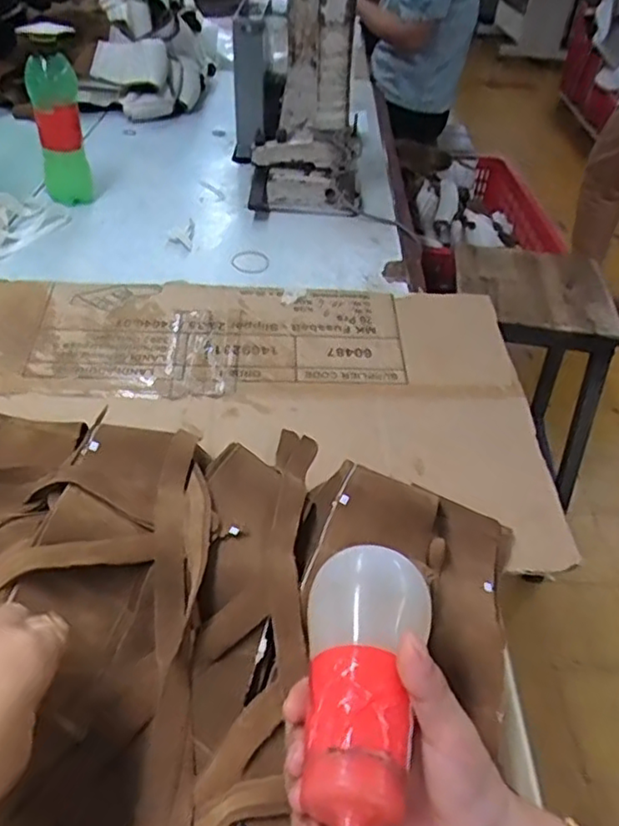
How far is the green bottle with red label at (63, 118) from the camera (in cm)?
84.0
